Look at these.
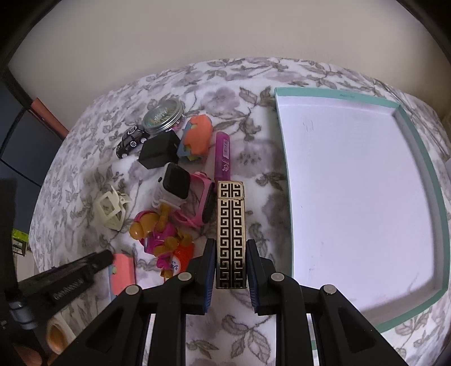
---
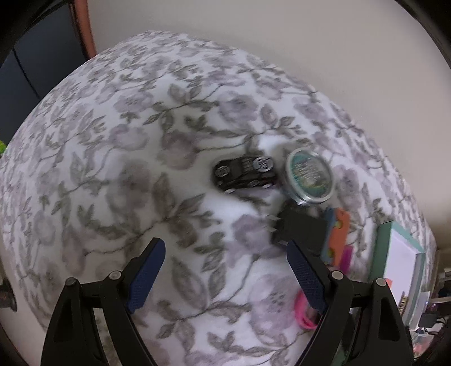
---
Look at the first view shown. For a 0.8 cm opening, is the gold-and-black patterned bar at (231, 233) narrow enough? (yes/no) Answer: No
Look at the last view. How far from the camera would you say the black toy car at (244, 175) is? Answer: Approximately 17.3 cm.
